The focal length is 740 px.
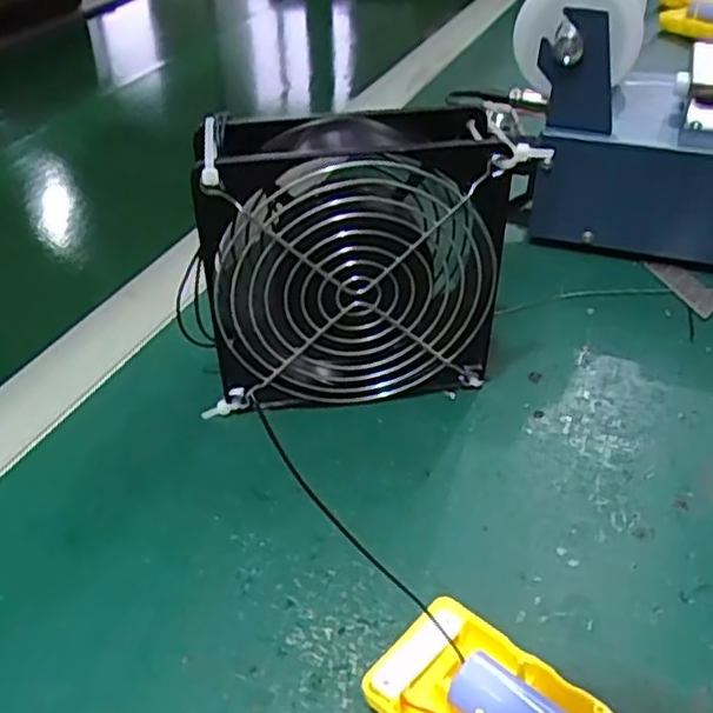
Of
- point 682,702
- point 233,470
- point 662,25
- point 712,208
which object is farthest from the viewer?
point 662,25

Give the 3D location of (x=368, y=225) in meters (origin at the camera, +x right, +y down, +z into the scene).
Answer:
(0.005, -0.050, 0.284)

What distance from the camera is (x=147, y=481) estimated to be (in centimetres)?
31.0

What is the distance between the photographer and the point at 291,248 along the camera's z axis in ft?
0.932

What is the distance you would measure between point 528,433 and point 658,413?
0.060 m

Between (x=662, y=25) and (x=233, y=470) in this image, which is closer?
(x=233, y=470)

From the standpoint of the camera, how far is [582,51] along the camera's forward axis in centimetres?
37.0

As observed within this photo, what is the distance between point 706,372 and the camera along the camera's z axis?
356mm

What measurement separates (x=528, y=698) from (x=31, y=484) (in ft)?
0.695

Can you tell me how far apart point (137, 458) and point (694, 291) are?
11.90 inches

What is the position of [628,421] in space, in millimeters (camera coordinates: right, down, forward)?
(121, 29, 331)

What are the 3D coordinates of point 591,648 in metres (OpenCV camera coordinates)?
(0.080, 0.099, 0.253)

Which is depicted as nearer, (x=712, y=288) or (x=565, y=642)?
(x=565, y=642)

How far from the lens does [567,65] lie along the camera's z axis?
0.374 m

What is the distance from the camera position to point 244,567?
10.90 inches

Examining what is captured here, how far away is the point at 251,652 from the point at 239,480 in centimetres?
7.4

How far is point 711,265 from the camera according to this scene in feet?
1.353

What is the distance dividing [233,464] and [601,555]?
15.1 cm

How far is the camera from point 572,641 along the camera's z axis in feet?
0.836

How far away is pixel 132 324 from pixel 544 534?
0.790 feet

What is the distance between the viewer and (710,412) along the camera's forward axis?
1.098ft

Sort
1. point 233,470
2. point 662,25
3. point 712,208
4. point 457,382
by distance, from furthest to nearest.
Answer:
point 662,25 > point 712,208 > point 457,382 > point 233,470
